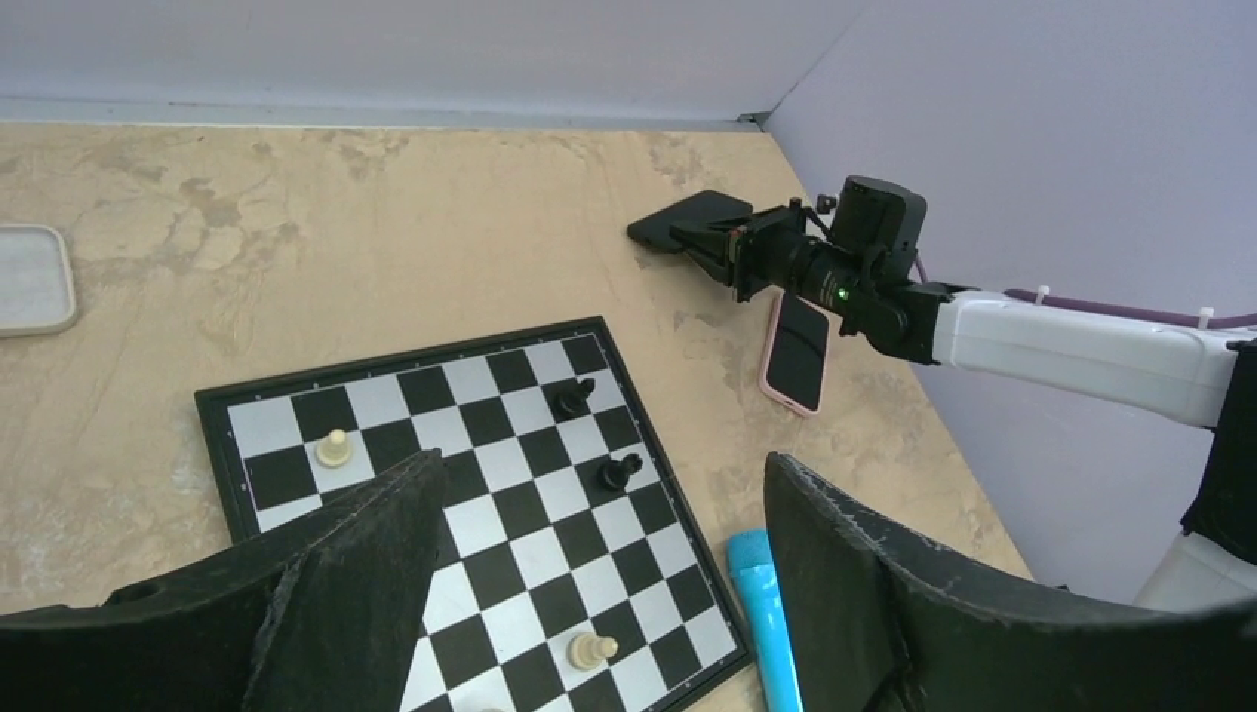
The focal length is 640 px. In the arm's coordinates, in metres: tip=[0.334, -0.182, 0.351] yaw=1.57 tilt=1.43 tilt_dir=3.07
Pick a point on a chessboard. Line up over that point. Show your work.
Chessboard: pixel (574, 556)
Going straight down, the gripper lands at: (380, 655)
Gap right in the image ≈ 0.119 m
Gap up in the image ≈ 0.072 m
Image right, in the arm's axes = (cos(yaw), sin(yaw)) = (cos(1.57), sin(1.57)) = (0.001, 1.000)
Image up, in the arm's axes = (-sin(yaw), cos(yaw)) = (-1.000, 0.001)
Move = gap right × image right + gap up × image up = 0.119 × (0.001, 1.000) + 0.072 × (-1.000, 0.001) = (-0.072, 0.119) m
New position = tip + move = (0.334, -0.182) + (-0.072, 0.119) = (0.262, -0.063) m
Length of the move = √((-0.072)² + 0.119²) = 0.139 m
Lined up to begin with (within 0.02 m)? 0.139 ≥ 0.02, so no
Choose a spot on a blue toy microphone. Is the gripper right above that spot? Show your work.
Blue toy microphone: pixel (752, 570)
Going straight down, the gripper lands at: (380, 655)
Gap right in the image ≈ 0.268 m
Gap up in the image ≈ 0.076 m
Image right, in the arm's axes = (cos(yaw), sin(yaw)) = (cos(1.57), sin(1.57)) = (0.001, 1.000)
Image up, in the arm's axes = (-sin(yaw), cos(yaw)) = (-1.000, 0.001)
Move = gap right × image right + gap up × image up = 0.268 × (0.001, 1.000) + 0.076 × (-1.000, 0.001) = (-0.076, 0.268) m
New position = tip + move = (0.334, -0.182) + (-0.076, 0.268) = (0.258, 0.086) m
Length of the move = √((-0.076)² + 0.268²) = 0.279 m
Lined up (within 0.02 m)? 0.279 ≥ 0.02, so no
